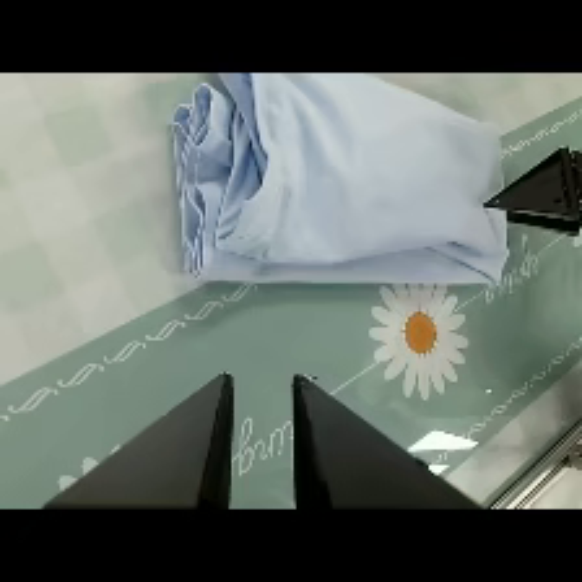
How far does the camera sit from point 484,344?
0.629 m

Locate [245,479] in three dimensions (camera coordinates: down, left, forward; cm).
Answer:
(13.9, 2.0, 48.6)

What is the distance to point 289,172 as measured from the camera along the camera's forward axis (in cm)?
45.7

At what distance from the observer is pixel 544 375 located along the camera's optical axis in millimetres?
668

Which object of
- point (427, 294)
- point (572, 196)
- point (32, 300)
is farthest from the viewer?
point (427, 294)

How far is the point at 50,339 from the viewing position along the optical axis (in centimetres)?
42.7

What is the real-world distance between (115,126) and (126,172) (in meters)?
0.036

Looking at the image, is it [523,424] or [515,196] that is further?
[523,424]

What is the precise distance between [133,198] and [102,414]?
0.159 metres

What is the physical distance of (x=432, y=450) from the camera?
0.582 m

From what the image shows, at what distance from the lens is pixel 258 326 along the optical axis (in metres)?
0.505

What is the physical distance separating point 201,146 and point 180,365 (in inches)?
6.40

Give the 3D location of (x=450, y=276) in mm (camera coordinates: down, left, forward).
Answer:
(-23, -173, 601)

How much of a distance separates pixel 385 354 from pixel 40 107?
0.348 meters

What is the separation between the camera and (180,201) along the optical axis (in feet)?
1.579

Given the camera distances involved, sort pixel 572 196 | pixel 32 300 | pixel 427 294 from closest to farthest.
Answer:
pixel 32 300 < pixel 572 196 < pixel 427 294

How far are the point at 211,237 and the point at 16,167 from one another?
0.465 ft

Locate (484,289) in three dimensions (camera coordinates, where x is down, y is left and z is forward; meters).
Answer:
(-0.011, -0.218, 0.636)

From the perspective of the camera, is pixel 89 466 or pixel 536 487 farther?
pixel 536 487

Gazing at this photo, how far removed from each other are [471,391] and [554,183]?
0.212 meters

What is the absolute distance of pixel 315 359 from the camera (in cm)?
52.9

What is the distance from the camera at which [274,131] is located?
0.456 meters

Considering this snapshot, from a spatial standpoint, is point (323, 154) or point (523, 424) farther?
point (523, 424)
